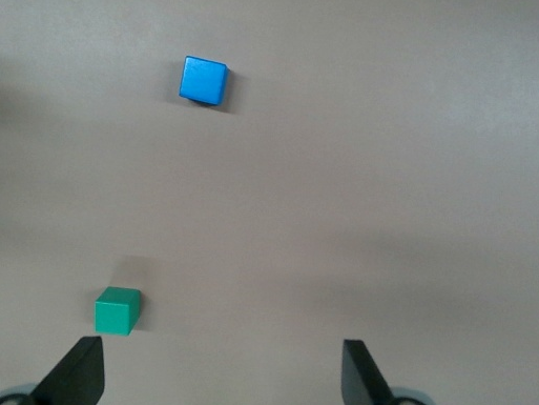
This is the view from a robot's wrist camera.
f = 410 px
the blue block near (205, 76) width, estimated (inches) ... 2.1
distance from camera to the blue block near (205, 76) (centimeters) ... 49.7
